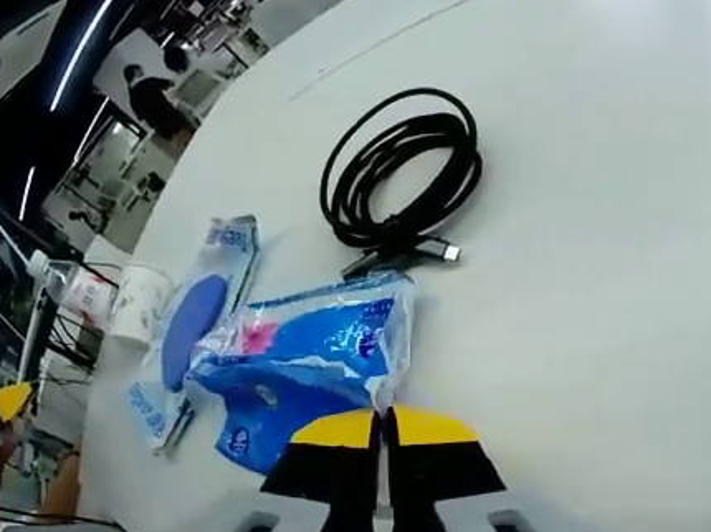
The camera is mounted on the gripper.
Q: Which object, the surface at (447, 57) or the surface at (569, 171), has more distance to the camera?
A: surface at (447, 57)
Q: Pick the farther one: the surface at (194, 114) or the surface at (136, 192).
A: surface at (136, 192)
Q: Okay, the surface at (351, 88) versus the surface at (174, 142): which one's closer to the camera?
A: surface at (351, 88)
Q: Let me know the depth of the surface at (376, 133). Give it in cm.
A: 27.0
